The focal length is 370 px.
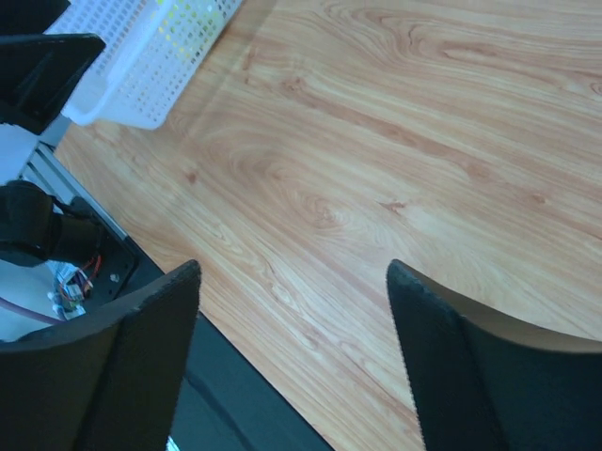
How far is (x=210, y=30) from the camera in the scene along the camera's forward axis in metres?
0.478

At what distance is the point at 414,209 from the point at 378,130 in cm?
8.9

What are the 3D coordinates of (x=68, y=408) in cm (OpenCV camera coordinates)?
(-4.2, 3.4, 6.7)

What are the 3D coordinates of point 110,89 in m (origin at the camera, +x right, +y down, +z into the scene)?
(-0.215, -0.155, 0.417)

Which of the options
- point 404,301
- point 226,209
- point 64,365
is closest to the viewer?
point 64,365

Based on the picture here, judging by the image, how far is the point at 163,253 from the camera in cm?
45.5

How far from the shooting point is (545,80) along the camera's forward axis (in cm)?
29.4

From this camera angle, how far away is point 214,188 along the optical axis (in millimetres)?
440

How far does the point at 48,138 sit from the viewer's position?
67.8 centimetres

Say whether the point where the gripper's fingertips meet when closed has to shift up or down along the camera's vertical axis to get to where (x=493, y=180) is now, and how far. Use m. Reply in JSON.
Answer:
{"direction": "up", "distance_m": 0.055}

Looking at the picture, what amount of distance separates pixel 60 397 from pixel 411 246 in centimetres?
28.6

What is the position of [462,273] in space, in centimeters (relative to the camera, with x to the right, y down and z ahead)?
(13.2, 4.0, 28.9)

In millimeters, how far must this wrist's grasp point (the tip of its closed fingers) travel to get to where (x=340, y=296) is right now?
193

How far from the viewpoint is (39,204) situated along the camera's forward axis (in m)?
0.420

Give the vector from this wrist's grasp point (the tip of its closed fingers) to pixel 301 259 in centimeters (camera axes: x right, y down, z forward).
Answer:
(0.6, 1.5, 21.1)

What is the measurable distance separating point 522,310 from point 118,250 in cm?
46.0

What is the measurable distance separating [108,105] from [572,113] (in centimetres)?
46.4

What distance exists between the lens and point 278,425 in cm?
32.7

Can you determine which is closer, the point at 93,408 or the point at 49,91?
the point at 93,408

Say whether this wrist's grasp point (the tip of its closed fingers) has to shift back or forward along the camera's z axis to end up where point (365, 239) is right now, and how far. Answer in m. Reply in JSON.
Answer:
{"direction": "forward", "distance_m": 0.185}

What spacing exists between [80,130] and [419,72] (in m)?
0.567

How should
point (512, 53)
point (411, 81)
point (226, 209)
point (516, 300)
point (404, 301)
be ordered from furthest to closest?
point (226, 209), point (411, 81), point (512, 53), point (516, 300), point (404, 301)

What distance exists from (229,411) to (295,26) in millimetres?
437

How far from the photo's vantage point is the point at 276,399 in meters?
0.335

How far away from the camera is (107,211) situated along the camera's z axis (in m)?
0.532

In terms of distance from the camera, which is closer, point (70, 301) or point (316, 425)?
point (316, 425)

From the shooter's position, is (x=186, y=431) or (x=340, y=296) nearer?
(x=340, y=296)
